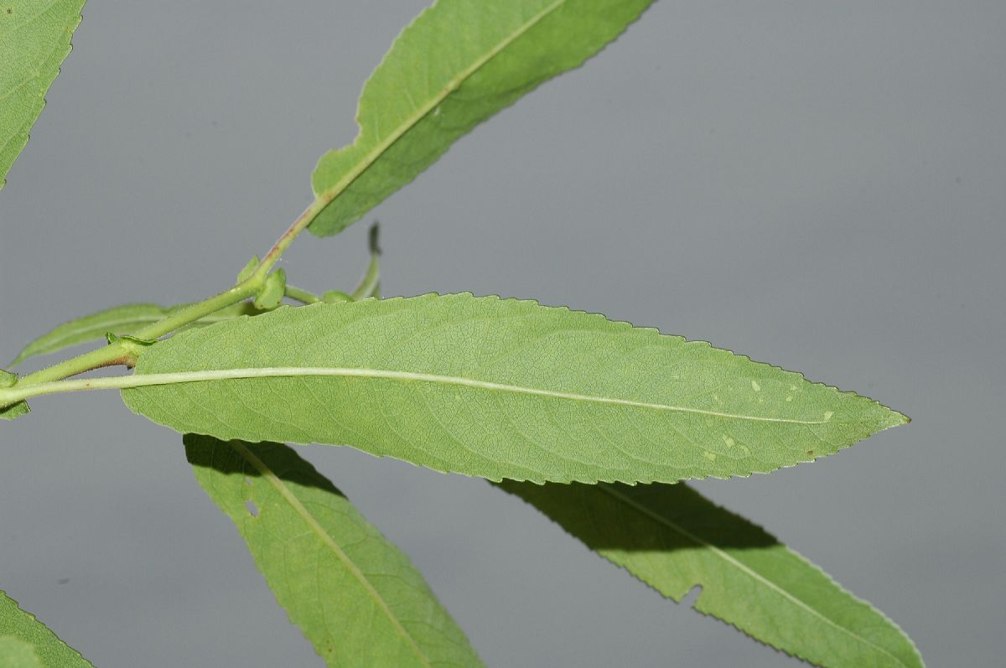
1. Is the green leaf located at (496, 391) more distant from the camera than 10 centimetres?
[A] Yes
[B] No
[A] Yes
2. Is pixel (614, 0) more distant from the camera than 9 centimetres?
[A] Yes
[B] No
[A] Yes
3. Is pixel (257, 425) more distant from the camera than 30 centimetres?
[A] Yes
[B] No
[B] No
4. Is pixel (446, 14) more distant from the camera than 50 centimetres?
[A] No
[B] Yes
[A] No
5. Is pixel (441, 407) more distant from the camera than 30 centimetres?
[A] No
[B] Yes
[A] No
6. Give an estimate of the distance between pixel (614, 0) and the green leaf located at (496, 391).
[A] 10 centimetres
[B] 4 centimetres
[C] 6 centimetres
[C] 6 centimetres
